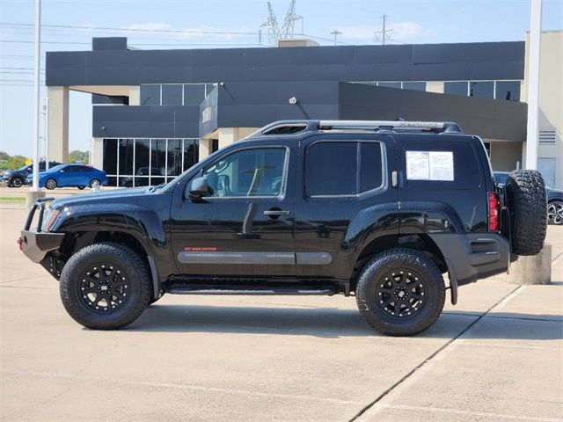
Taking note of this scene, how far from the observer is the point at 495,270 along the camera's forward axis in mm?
8664

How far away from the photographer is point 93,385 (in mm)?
6438

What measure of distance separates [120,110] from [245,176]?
158 feet

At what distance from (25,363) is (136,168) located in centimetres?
4951

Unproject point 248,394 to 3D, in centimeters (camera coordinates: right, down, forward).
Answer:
(-24, 132, 623)

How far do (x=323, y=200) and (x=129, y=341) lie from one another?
7.63 ft

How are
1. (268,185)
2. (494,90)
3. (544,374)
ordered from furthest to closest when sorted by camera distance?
(494,90) → (268,185) → (544,374)

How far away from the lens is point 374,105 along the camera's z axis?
3472 cm

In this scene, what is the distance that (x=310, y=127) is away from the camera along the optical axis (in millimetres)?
8984

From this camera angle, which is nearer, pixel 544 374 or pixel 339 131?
pixel 544 374

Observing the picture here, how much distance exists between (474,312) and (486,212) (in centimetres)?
203

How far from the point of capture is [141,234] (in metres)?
8.62

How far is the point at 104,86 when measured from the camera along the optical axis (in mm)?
59344

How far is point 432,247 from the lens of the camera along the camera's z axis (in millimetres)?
8852

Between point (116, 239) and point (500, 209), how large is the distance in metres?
3.97

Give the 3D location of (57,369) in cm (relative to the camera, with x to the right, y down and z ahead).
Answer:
(-179, 127, 693)

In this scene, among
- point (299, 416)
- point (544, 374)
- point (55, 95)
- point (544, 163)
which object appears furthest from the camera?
point (55, 95)

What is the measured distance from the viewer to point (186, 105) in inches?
2124

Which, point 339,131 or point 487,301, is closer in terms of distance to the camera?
point 339,131

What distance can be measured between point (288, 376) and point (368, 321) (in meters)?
1.89

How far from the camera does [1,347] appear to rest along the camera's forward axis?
771 centimetres

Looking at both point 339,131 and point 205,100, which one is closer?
point 339,131

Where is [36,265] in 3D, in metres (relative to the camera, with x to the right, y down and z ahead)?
(-3.87, 0.87, 13.67)
